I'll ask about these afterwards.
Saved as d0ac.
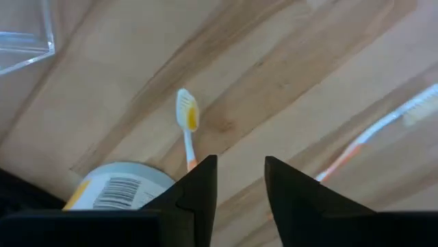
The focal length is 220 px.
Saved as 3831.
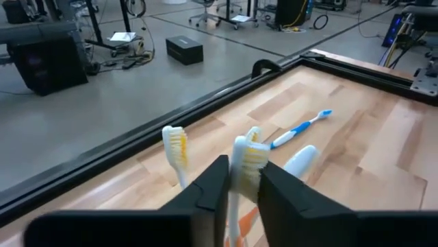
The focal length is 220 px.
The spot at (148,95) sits 219.9 centimetres from the camera.
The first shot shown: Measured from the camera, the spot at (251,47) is 15.0 centimetres away.
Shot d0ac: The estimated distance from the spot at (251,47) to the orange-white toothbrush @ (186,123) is 7.3 centimetres.
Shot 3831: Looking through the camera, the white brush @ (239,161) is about 10.0 centimetres away.
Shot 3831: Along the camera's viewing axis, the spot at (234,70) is 268.1 centimetres out.
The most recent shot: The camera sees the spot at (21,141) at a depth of 163.9 centimetres.
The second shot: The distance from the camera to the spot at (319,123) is 44.3 centimetres.
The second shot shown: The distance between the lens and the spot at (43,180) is 30.2 centimetres.
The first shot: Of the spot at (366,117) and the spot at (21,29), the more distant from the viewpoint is the spot at (366,117).
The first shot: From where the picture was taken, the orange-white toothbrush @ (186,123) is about 17.2 centimetres away.
